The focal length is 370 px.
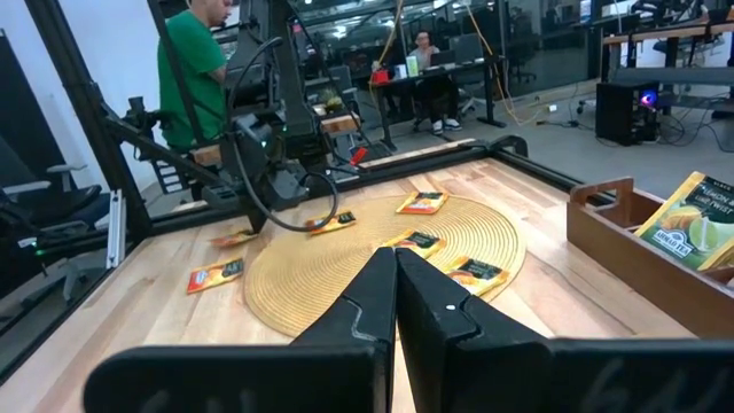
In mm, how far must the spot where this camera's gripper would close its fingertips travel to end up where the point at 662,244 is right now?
323

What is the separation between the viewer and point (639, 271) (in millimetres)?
332

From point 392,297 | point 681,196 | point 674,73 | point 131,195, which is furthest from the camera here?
point 674,73

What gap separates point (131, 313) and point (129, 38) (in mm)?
3784

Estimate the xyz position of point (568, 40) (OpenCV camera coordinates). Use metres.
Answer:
(2.373, -1.929, 4.295)

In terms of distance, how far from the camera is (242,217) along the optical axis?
2.449 ft

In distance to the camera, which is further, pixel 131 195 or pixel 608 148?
pixel 608 148

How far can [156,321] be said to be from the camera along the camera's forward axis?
452mm

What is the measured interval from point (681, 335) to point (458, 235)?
0.251 meters

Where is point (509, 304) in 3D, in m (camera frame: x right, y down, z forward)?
(0.139, 0.094, 0.355)

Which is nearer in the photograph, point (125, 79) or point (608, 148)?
point (608, 148)

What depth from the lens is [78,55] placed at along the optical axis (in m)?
0.632

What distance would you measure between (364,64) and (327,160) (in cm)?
388.2

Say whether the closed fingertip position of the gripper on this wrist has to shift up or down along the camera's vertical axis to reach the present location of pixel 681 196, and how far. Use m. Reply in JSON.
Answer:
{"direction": "up", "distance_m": 0.027}

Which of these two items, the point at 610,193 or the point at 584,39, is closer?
the point at 610,193

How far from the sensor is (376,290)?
0.253ft

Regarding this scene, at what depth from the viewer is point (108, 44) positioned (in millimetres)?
3329

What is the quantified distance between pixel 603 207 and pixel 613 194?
30 mm

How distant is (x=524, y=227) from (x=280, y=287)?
32.4 centimetres

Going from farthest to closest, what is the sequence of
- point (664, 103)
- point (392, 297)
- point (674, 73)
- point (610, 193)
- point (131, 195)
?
point (664, 103)
point (674, 73)
point (131, 195)
point (610, 193)
point (392, 297)

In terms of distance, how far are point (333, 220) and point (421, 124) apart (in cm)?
393.1

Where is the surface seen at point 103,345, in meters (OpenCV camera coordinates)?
(-0.301, 0.161, 0.425)

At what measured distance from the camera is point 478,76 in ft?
14.583

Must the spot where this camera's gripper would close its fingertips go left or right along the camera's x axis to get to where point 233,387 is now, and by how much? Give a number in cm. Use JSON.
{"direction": "left", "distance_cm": 2.3}

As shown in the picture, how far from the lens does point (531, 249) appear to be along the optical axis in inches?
17.18

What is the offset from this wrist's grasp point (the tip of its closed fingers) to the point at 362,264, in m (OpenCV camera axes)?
(-0.013, 0.056, 0.370)

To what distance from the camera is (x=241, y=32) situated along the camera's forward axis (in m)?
0.537
